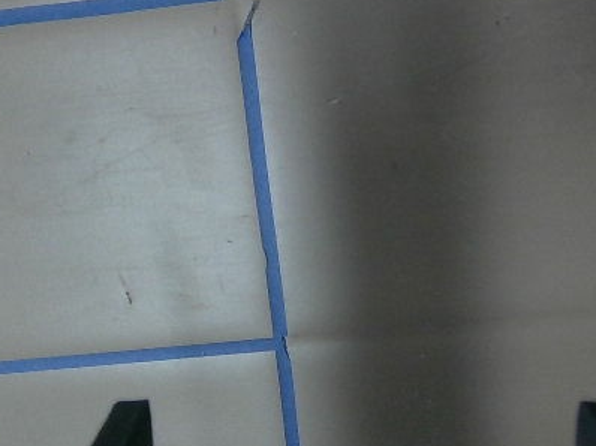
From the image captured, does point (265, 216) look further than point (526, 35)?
Yes

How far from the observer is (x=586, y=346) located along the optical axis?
480 millimetres

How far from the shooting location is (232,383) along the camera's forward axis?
497 millimetres

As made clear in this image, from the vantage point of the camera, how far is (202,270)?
1.547 ft

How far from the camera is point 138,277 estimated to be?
47.4 centimetres

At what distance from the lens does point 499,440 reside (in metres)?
0.51

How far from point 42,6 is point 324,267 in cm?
24.4

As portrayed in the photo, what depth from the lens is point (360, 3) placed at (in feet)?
1.36

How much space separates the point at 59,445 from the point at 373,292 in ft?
0.85

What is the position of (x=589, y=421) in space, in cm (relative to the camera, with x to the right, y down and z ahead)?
(5.8, 4.0, 14.1)

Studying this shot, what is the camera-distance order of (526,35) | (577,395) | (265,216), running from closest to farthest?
(526,35)
(265,216)
(577,395)

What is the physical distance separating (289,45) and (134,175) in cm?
13.2

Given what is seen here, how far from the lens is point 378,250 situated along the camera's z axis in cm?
46.3

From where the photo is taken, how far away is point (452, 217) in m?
0.46

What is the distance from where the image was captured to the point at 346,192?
452mm

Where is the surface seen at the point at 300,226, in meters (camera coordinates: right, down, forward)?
(0.001, 0.002, 0.460)

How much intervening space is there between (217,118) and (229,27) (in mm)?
58

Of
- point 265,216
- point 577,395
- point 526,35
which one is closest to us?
point 526,35

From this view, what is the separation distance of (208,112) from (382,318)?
0.18 metres

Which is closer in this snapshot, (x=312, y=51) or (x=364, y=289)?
(x=312, y=51)

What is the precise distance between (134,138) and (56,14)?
89mm

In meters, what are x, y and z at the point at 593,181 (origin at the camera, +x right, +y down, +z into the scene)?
(0.190, -0.027, 0.444)

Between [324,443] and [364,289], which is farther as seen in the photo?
[324,443]
